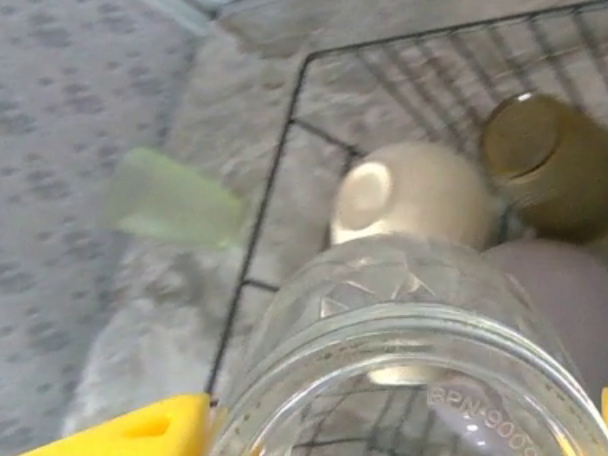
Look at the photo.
Q1. If this photo were placed immediately to the left of another photo, would the brown cup be closer to the join than to this photo's outer edge? Return JSON.
A1. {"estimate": "yes"}

Q2. Pulling the brown cup toward the side edge of the photo it's closest to: left or right? Return JSON.
A2. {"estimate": "right"}

Q3. If a grayscale depth render shows close things white and distant things black, which would be blacker, the pale green dimpled tumbler or the brown cup? Return JSON.
A3. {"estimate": "the pale green dimpled tumbler"}

Q4. Does the pale green dimpled tumbler lie within pixel columns width / 2 to width? Return JSON.
A4. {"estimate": "no"}

Q5. Towing the brown cup and the pale green dimpled tumbler away from the lens together, is the brown cup the trailing one? Return JSON.
A5. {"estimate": "yes"}

Q6. Would lifting the pale green dimpled tumbler straight up in the picture leave it on the left side of the image? Return JSON.
A6. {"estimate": "yes"}

